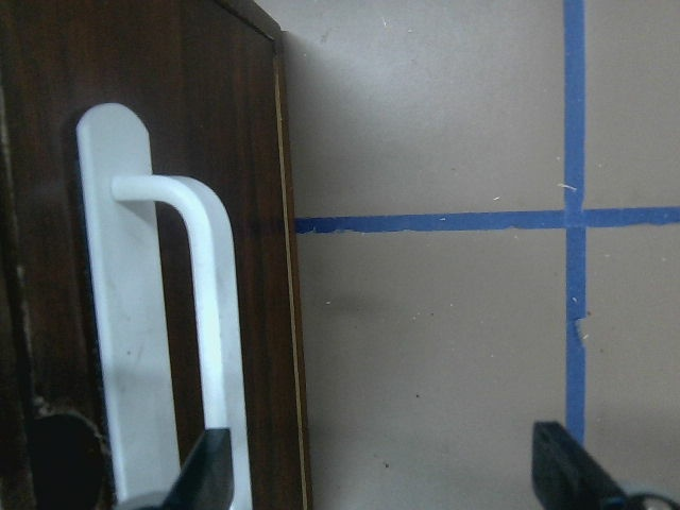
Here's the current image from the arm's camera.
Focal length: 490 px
Let me know the depth of pixel <485, 50>. Give it in inches. Number only.
10.5
Which one is less deep in the scene, pixel <480, 342> or pixel <123, 87>?
pixel <123, 87>
Tell me the distance from the viewpoint to pixel <56, 273>. Give it in inches. Number only.
5.3
Tell me the distance from the viewpoint to pixel <472, 69>. Give it in inches. Number only.
10.6
